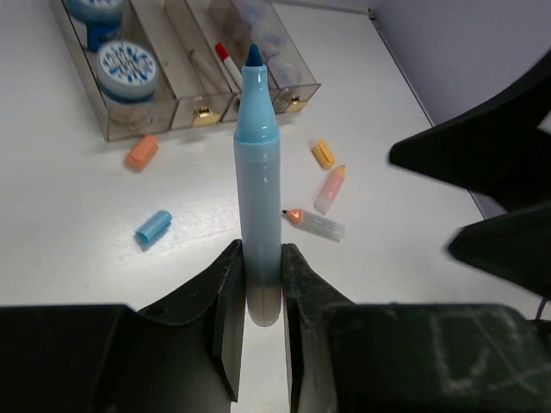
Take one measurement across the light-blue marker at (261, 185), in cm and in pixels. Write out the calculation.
Real span ≈ 1.3 cm
Edges: (237, 185), (279, 185)
Span in pixels = 279 - 237 = 42 px
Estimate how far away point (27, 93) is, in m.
0.378
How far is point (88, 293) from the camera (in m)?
0.331
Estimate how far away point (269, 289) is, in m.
0.122
